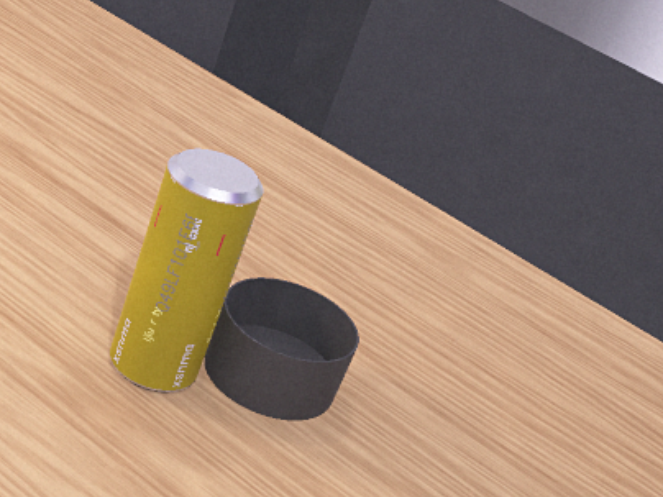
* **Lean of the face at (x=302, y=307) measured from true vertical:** 0°
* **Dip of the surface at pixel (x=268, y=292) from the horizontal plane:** 90°
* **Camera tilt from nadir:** 63°
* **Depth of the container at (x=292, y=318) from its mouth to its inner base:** 3.5 cm
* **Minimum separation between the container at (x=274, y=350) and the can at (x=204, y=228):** 0.7 cm
